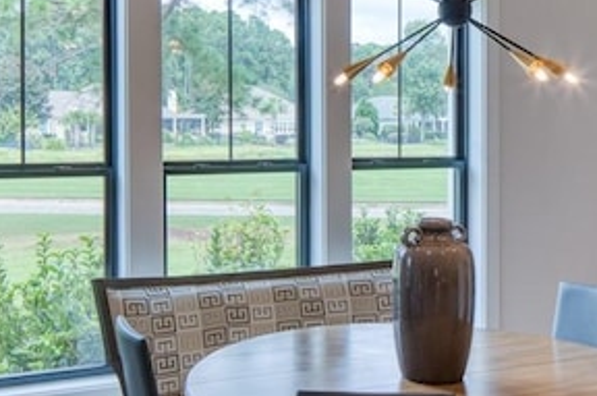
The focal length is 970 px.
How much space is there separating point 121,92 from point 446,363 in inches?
77.7

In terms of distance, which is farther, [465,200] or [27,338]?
[465,200]

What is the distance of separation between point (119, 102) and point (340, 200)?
110 cm

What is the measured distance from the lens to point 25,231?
3.90 metres

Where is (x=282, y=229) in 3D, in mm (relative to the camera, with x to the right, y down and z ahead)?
(-71, 143, 4431)

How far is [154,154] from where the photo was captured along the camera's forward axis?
4.01 metres

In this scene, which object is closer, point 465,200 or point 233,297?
point 233,297

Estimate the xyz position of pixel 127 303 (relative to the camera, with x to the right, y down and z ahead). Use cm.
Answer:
(-66, 41, 370)

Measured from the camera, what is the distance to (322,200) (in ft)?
14.4

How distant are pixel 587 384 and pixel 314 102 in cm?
213

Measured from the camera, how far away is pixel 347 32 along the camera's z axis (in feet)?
14.5

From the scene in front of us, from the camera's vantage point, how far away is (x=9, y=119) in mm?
3860

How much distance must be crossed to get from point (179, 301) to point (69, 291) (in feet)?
1.69

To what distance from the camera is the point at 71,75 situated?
13.1ft

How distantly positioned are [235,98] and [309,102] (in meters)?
0.36

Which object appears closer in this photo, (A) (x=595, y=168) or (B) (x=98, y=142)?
(B) (x=98, y=142)

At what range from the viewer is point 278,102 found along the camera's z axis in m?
4.40

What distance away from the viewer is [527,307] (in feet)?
16.1

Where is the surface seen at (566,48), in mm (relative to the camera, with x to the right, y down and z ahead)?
(1363, -756, 4986)

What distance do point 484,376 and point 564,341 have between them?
673 millimetres

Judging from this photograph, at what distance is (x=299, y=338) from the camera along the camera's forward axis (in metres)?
3.20
